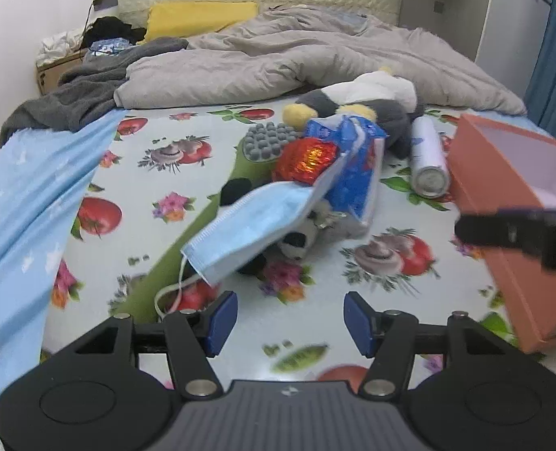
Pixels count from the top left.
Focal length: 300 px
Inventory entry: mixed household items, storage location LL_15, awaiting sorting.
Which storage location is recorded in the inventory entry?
LL_15
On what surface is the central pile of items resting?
A white fruit-and-flower-print cloth
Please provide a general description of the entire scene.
A cluttered pile of items, including a pale blue strip, a shiny red object and several dark rounded objects, rests on a white cloth printed with fruit and flowers. Folded grey fabric lies behind the pile, light blue fabric is at the left, and a reddish-pink box-like object stands at the right. Black gripper parts are visible along the bottom edge.
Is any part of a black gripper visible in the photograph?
Yes, black gripper parts are visible.
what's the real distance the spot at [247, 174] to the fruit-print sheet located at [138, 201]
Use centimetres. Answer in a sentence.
Between the spot at [247, 174] and the fruit-print sheet located at [138, 201], the distance is 15.7 centimetres.
